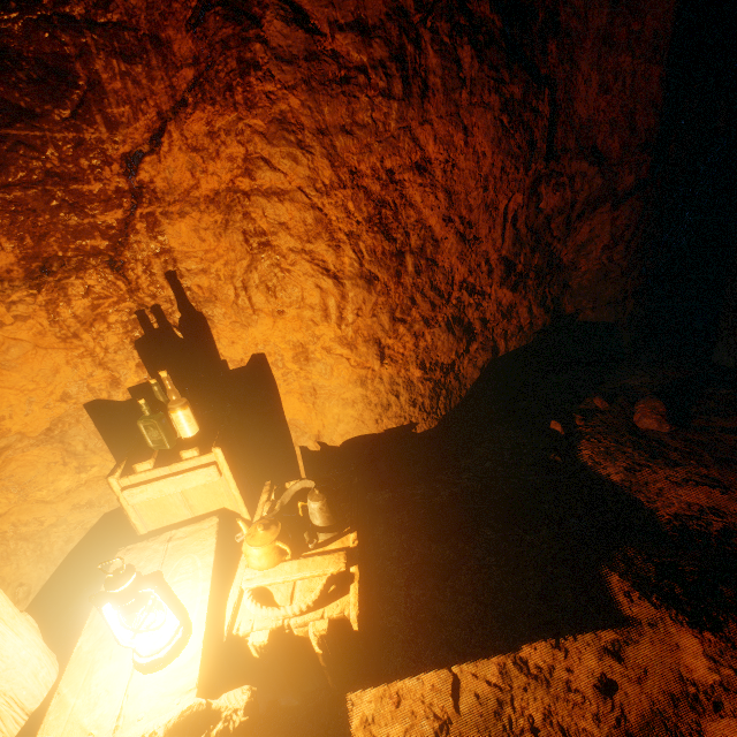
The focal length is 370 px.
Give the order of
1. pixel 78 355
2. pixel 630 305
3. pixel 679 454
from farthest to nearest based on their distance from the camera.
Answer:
pixel 630 305 > pixel 679 454 > pixel 78 355

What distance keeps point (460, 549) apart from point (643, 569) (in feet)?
3.19

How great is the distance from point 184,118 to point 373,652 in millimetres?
3142

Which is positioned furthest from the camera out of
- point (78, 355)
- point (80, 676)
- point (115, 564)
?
point (78, 355)

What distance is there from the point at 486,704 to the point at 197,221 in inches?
124

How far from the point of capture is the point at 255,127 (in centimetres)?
224

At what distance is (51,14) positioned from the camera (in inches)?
81.2

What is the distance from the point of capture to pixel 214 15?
83.0 inches

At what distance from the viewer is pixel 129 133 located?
91.0 inches

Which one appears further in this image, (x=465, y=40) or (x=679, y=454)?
(x=679, y=454)

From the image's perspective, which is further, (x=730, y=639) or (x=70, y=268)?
(x=70, y=268)

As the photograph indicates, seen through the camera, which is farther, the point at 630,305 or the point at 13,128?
the point at 630,305

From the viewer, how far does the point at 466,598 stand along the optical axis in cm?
203

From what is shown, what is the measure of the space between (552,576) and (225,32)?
359 centimetres

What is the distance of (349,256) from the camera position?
8.63ft

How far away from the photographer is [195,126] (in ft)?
7.45

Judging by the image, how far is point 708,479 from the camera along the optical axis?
2629mm

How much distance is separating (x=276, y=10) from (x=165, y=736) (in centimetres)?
340

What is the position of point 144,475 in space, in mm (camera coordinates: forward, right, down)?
(2176, -1322, 629)

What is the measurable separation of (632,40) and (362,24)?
202 cm

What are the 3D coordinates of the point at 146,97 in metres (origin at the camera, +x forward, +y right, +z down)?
(2.25, -1.35, -1.65)

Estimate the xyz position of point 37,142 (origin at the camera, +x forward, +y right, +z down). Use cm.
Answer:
(222, -200, -137)

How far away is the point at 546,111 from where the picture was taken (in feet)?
9.23
